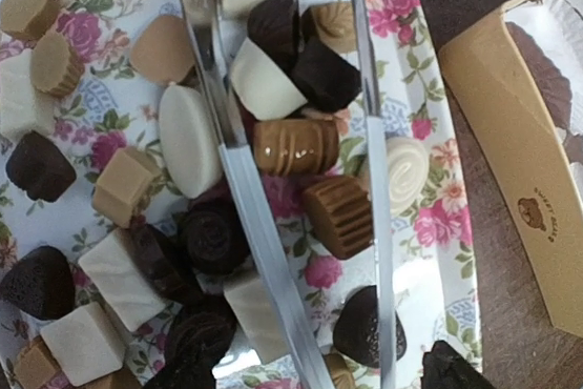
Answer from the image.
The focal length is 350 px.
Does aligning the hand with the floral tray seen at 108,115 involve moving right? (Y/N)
N.

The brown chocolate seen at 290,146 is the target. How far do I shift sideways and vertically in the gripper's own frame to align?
It's 1.0 centimetres to the left and 4.6 centimetres up in the gripper's frame.

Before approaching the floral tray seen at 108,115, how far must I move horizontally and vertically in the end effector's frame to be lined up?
To center the floral tray seen at 108,115 on the tool axis, the gripper moves 8.5 centimetres to the left and 5.8 centimetres up.

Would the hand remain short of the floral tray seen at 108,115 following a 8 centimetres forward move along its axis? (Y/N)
N.

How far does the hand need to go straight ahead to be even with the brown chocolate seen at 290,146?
Around 5.1 centimetres to go.

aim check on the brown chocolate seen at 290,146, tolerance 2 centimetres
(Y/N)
N.

